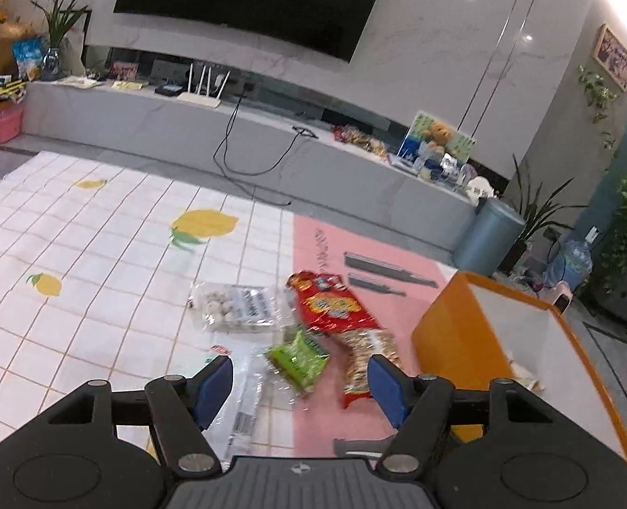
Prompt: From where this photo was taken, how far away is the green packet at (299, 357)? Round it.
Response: 31 cm

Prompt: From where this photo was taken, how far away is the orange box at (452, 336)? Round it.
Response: 36 cm

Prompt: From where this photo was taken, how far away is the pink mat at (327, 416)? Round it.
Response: 30 cm

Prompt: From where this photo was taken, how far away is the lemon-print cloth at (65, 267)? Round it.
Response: 32 cm

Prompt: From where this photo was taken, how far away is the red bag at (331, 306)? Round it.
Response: 39 cm

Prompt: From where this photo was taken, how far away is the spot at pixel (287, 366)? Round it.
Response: 30 cm

